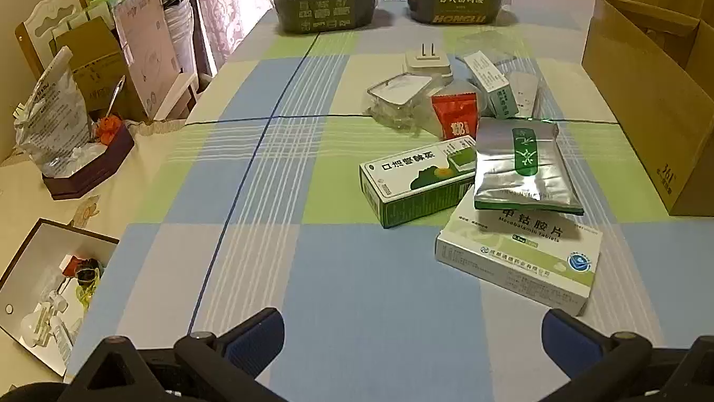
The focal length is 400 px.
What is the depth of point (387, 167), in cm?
34.0
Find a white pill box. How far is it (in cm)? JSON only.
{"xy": [520, 257], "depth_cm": 27.9}
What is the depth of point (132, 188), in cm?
75.1
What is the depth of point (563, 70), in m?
0.55
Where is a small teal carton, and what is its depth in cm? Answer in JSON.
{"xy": [494, 82], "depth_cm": 40.1}
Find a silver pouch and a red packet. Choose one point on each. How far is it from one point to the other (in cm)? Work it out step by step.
Silver pouch: pixel (523, 170), depth ≈ 28.9 cm
Red packet: pixel (457, 117), depth ≈ 39.6 cm
Difference in the image plane ≈ 7.7 cm
Depth difference = 39.6 - 28.9 = 10.7 cm
Total distance = sqrt(difference in the image plane^2 + depth difference^2) = sqrt(7.7^2 + 10.7^2) = 13.2 cm
